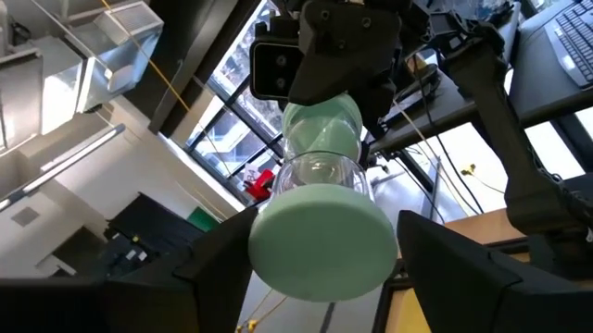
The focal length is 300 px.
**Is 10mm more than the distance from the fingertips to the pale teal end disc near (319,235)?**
No

